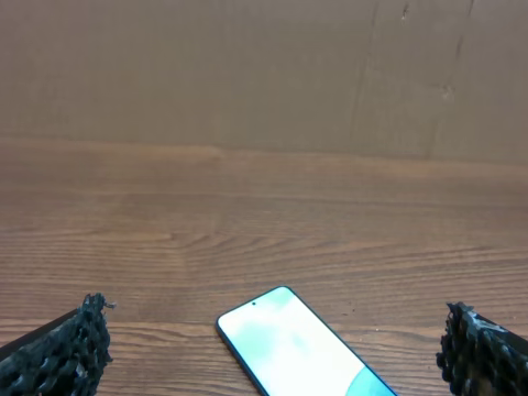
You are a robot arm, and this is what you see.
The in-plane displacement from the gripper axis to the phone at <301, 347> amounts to 17 mm right and 152 mm down.
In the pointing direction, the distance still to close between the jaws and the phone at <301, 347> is 126 mm.
